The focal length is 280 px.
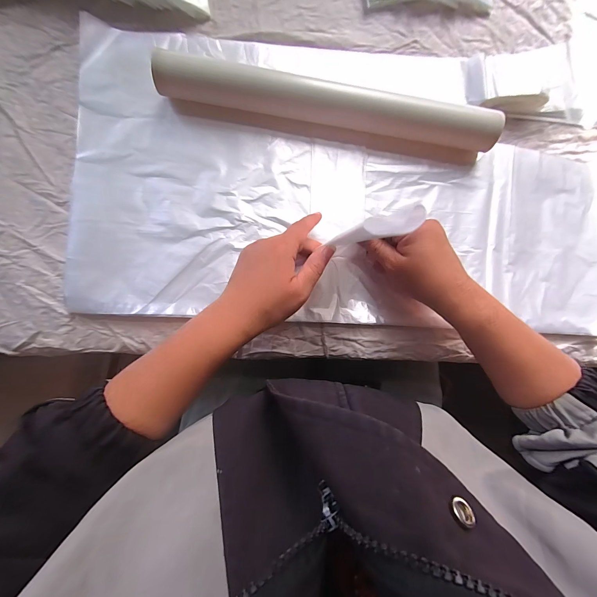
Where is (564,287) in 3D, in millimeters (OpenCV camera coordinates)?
(305, -12, 326)

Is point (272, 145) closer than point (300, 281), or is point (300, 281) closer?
point (300, 281)

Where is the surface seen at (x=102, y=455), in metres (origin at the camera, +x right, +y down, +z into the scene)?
(-0.138, 0.111, 0.200)

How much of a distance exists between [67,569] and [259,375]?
0.292m

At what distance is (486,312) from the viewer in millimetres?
244

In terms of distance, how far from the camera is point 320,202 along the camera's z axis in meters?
0.320

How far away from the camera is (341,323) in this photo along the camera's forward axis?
31.2 centimetres

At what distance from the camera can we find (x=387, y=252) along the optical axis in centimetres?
27.8

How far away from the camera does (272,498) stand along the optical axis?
0.164m

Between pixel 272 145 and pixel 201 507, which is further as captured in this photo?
pixel 272 145

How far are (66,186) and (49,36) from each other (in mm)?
170

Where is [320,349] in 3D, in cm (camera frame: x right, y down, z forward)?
(2.5, 5.8, 32.3)

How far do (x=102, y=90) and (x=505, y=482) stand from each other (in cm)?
51.7

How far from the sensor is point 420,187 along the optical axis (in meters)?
0.328

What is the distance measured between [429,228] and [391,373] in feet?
0.846

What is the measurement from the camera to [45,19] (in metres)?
0.316

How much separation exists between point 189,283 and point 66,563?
22.2 cm

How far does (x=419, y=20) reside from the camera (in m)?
0.341

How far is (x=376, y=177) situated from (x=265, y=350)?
0.766 ft

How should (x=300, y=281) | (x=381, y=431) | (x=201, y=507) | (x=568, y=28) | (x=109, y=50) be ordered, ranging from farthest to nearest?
1. (x=568, y=28)
2. (x=109, y=50)
3. (x=300, y=281)
4. (x=201, y=507)
5. (x=381, y=431)

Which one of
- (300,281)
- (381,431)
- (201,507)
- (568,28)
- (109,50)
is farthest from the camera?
(568,28)

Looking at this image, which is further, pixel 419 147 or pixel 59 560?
pixel 419 147

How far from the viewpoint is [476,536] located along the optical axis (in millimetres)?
116
